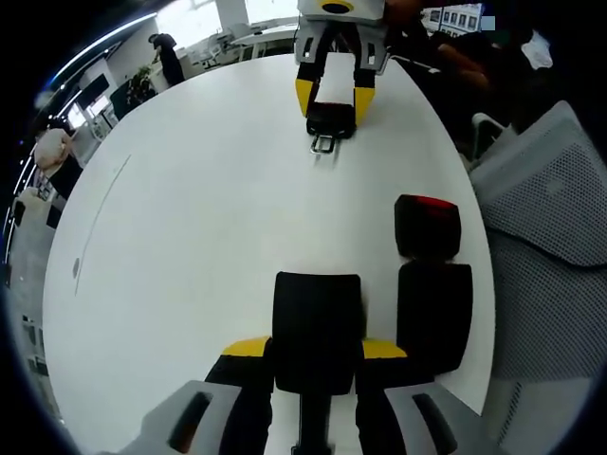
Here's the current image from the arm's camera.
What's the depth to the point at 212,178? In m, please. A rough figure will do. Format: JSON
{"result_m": 0.19}
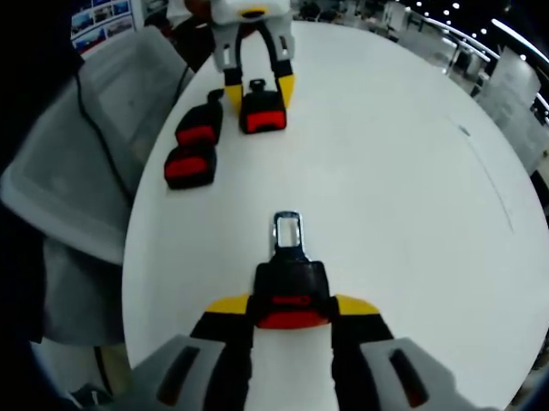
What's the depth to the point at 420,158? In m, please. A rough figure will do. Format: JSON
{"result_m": 0.20}
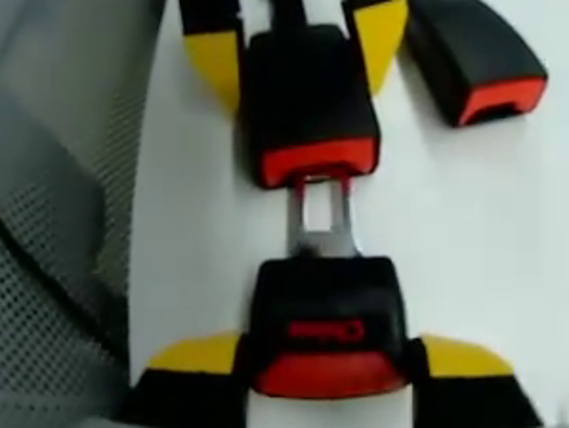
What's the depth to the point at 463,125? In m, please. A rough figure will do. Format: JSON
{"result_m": 0.16}
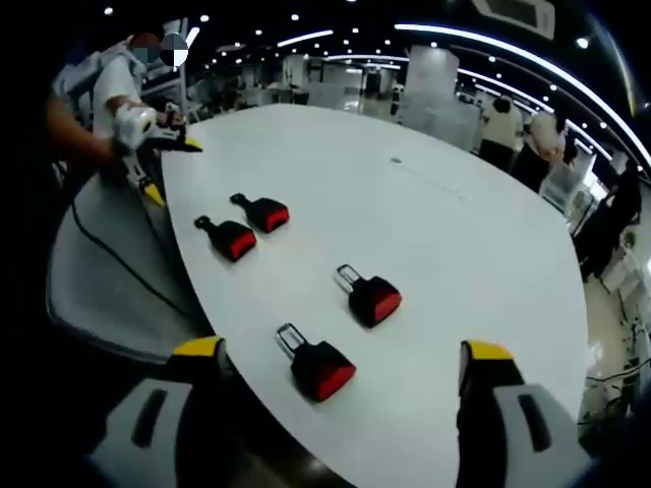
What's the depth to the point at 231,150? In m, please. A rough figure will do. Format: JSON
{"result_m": 0.64}
